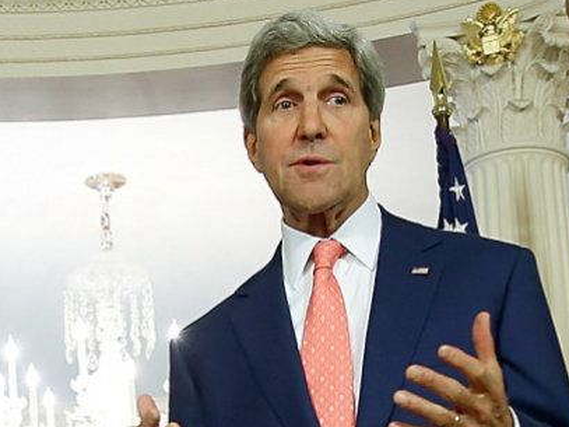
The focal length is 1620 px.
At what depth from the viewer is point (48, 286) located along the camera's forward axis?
583 inches

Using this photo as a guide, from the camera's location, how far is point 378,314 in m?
2.62

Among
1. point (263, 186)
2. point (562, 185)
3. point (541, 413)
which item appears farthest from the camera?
point (263, 186)

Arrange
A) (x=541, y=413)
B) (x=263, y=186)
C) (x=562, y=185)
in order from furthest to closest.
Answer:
(x=263, y=186) > (x=562, y=185) > (x=541, y=413)

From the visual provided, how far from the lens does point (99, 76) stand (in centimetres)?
915

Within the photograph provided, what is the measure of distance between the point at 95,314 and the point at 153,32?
5.71 m

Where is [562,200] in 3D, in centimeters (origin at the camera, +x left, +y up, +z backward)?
(-134, 6, -780)

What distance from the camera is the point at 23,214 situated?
43.8 ft

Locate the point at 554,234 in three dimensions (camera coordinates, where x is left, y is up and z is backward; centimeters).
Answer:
(-129, -10, -771)

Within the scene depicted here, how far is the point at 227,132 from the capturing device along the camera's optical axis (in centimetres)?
1192

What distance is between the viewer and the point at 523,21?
8003 millimetres

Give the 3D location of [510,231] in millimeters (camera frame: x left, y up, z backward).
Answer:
(-1089, -87, -7767)

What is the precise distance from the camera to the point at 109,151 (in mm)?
12540

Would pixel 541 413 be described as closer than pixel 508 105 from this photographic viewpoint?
Yes

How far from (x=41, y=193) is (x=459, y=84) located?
565cm

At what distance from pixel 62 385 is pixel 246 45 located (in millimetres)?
8692

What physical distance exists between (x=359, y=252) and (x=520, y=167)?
5195mm

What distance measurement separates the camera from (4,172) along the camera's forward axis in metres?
12.6

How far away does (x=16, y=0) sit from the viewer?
9152 millimetres

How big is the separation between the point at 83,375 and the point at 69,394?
3.67m

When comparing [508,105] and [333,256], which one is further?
[508,105]

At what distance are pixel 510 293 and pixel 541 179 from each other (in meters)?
5.27

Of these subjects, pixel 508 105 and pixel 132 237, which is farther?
pixel 132 237
